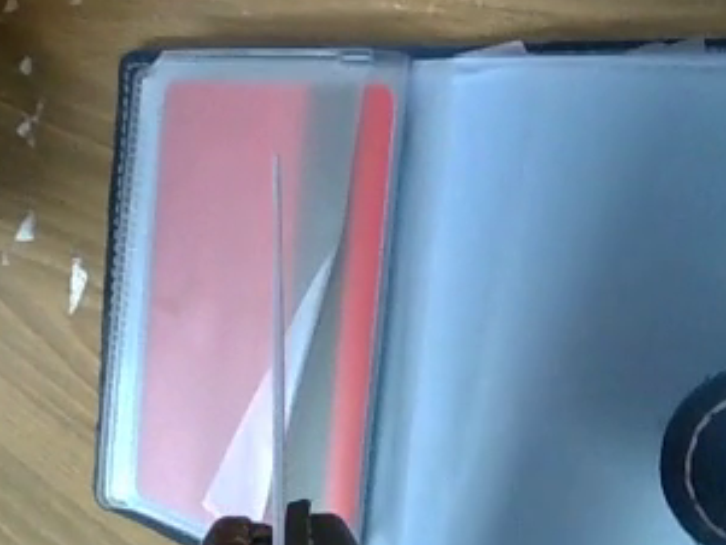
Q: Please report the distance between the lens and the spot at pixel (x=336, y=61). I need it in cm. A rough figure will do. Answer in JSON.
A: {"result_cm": 16}
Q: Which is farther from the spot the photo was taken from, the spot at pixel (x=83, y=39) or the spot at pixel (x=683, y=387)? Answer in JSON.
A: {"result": "spot at pixel (x=83, y=39)"}
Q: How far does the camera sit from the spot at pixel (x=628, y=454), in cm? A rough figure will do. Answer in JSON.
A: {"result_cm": 13}
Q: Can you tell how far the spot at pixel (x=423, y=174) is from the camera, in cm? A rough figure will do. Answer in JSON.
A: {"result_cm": 15}
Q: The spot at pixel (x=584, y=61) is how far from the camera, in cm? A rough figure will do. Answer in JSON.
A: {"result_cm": 14}
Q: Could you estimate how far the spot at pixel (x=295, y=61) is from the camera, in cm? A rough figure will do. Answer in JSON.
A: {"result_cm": 17}
